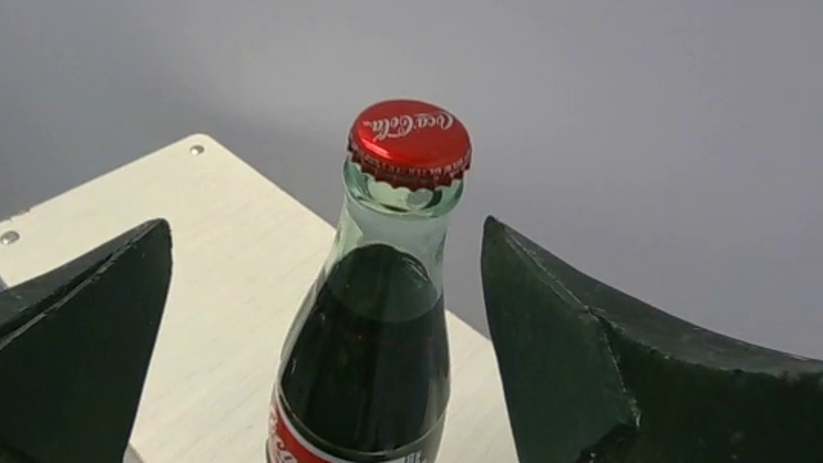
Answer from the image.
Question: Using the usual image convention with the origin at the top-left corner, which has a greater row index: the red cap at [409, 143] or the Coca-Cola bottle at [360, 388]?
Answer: the Coca-Cola bottle

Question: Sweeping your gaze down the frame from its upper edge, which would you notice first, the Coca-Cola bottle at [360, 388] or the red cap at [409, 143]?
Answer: the red cap

